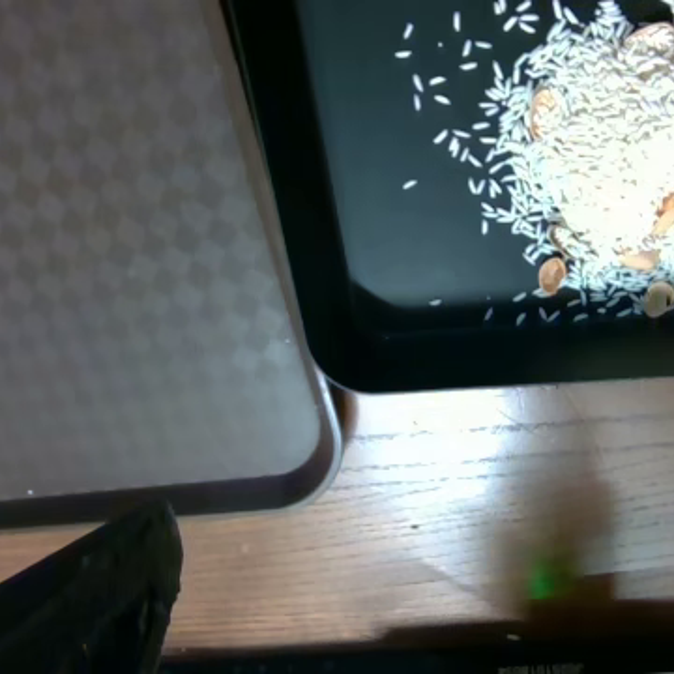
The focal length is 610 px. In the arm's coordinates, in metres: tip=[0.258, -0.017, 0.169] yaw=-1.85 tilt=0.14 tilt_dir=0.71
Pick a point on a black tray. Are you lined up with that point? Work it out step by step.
Black tray: pixel (390, 251)
Going straight down, the gripper lands at: (478, 271)
Error right in the image: about -0.040 m
Error up in the image: about 0.007 m
Image right, in the arm's axes = (cos(yaw), sin(yaw)) = (cos(-1.85), sin(-1.85)) = (-0.276, -0.961)
Image up, in the arm's axes = (-sin(yaw), cos(yaw)) = (0.961, -0.276)
Move = error right * image right + error up * image up = -0.040 * (-0.276, -0.961) + 0.007 * (0.961, -0.276) = (0.018, 0.037) m
Goal = tip + move = (0.258, -0.017) + (0.018, 0.037) = (0.276, 0.020) m
Length of the move = sqrt(0.018^2 + 0.037^2) = 0.041 m
Lined up (within 0.02 m)? 0.041 >= 0.02, so no
